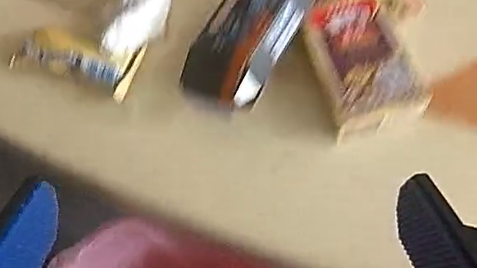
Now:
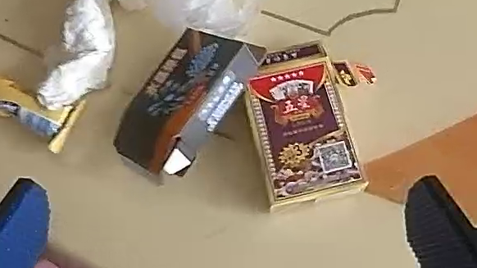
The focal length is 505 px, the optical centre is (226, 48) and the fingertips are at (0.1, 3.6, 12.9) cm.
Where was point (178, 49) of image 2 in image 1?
out of view
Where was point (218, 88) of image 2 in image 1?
[278, 22]
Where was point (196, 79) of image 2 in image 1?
[256, 14]
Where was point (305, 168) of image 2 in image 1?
[368, 90]
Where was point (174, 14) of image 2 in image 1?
out of view
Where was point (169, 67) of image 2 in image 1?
[228, 7]
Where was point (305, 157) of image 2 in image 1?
[367, 80]
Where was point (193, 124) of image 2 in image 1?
[258, 54]
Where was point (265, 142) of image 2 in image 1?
[329, 68]
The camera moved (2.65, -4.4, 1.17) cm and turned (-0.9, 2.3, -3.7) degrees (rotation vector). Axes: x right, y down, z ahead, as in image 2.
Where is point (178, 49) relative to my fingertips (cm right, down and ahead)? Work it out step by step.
Match in image 1: out of view, so can't triangulate
Depth by eye ≈ 32.2 cm
Right of the camera = (x - centre x) · depth / focal length = (178 - 226) · 32.2 / 505 = -3.1 cm
Down from the camera = (y - centre y) · depth / focal length = (49 - 48) · 32.2 / 505 = 0.1 cm
Offset = (right, down, depth) - fingertips = (-3.1, 0.1, 32.2) - (0.1, 3.6, 12.9) = (-3.2, -3.5, 19.3) cm
Between the fingers? no
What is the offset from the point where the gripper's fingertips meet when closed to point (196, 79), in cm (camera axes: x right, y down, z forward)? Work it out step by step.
Match in image 1: (256, 14)
Lens distortion: small
Without the rotation = (256, 14) rotated by (0.9, -2.3, 3.7) degrees = (238, 7)
Parallax in y = 7 - 79 = -72 px
Pixels from centre = 7 - 48 = -41 px
Depth = (focal length · move down - pixels from centre · move ahead) / parallax = (505 · (-4.4) - (-41) · 1.17) / (-72) = (-2222 - (-47.97)) / (-72) = -2174.03 / (-72) = 30.2 cm
Right of the camera = (x - centre x) · depth / focal length = (196 - 226) · 30.2 / 505 = -1.8 cm
Down from the camera = (y - centre y) · depth / focal length = (79 - 48) · 30.2 / 505 = 1.9 cm
Offset = (right, down, depth) - fingertips = (-1.8, 1.9, 30.2) - (0.1, 3.6, 12.9) = (-1.9, -1.7, 17.3) cm
Between the fingers? no
